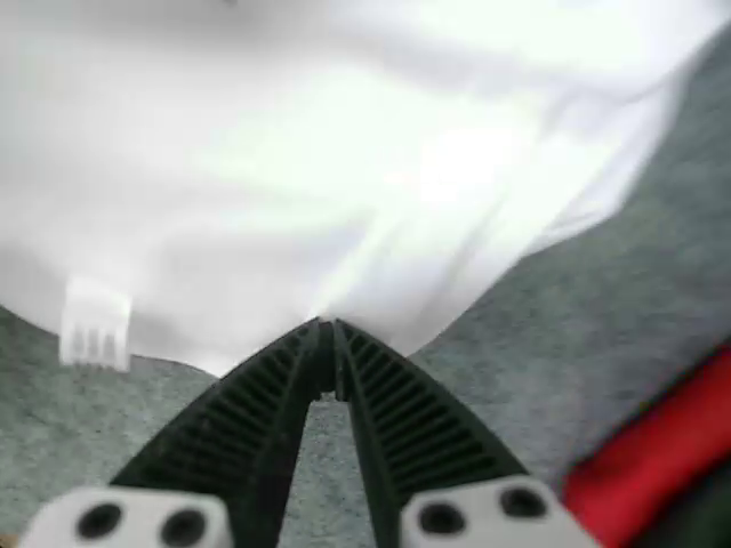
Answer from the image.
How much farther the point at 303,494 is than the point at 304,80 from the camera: 77 millimetres.
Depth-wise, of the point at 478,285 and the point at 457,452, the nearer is the point at 457,452.
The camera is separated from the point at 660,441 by 156 millimetres.
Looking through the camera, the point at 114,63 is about 126 millimetres away.
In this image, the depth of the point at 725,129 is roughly 128 millimetres.
